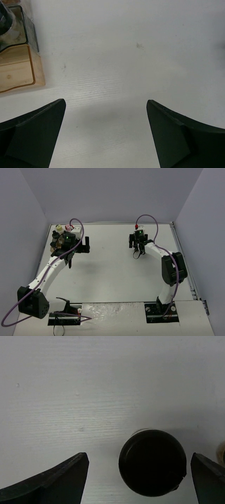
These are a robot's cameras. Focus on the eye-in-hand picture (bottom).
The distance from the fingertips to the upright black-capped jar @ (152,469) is 31 millimeters.
